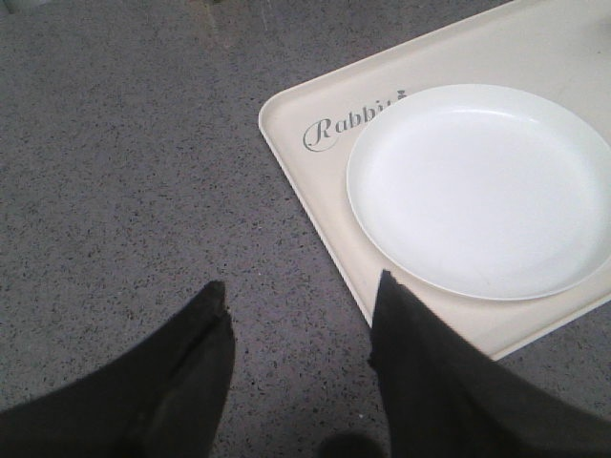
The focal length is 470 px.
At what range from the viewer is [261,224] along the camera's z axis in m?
0.34

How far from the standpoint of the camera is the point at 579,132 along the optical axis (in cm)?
34.4

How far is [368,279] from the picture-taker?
0.31 m

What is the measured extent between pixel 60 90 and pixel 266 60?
20.2 cm

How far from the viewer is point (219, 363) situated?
10.4cm

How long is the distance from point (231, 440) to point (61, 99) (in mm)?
355

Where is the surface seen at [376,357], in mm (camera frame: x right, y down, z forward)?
(18, 39, 122)

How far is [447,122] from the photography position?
1.238ft

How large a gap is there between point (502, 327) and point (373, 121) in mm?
173

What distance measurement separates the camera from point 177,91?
0.44 metres

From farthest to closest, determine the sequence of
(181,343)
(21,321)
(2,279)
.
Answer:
(2,279) > (21,321) > (181,343)

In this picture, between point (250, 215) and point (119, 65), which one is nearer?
point (250, 215)

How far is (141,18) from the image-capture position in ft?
1.69

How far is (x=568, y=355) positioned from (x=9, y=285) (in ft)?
1.22

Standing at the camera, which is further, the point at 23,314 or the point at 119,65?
the point at 119,65

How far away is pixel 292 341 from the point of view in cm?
29.4

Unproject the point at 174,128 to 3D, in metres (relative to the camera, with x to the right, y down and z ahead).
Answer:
(-0.116, -0.070, 0.413)

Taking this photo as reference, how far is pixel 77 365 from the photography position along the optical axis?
29.9 centimetres

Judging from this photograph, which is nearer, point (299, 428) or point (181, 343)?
point (181, 343)

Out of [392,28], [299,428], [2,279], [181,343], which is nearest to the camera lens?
[181,343]

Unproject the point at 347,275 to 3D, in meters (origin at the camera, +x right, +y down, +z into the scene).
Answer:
(0.028, 0.045, 0.312)

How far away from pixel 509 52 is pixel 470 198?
168mm

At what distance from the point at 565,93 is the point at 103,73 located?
42.2 centimetres
